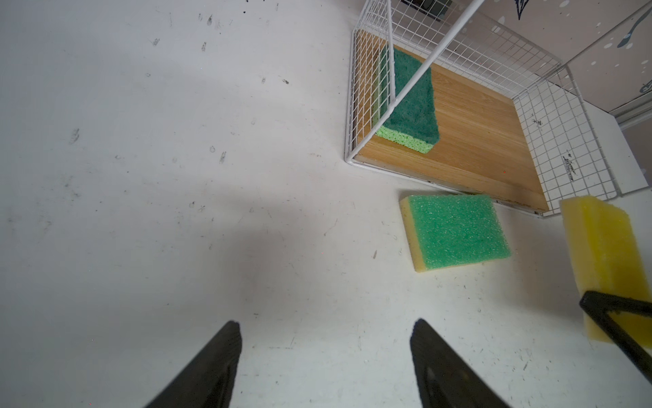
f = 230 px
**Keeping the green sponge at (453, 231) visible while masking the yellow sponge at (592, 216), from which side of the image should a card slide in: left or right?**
Right

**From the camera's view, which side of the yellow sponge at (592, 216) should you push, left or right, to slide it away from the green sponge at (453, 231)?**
Left

